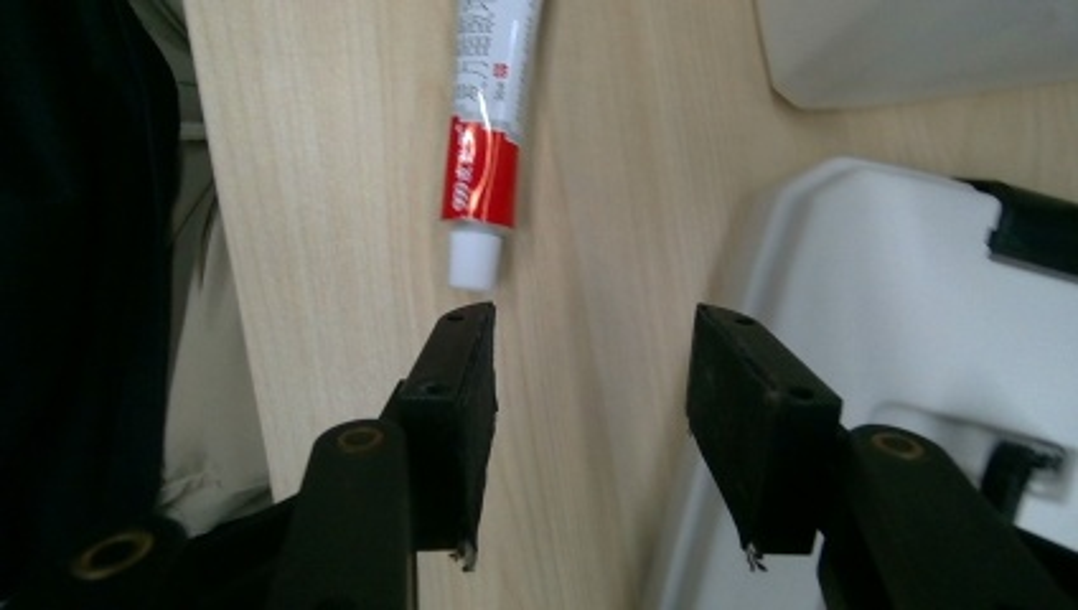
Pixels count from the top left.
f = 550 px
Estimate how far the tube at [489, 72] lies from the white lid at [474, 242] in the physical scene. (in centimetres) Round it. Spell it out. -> Five centimetres
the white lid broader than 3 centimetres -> No
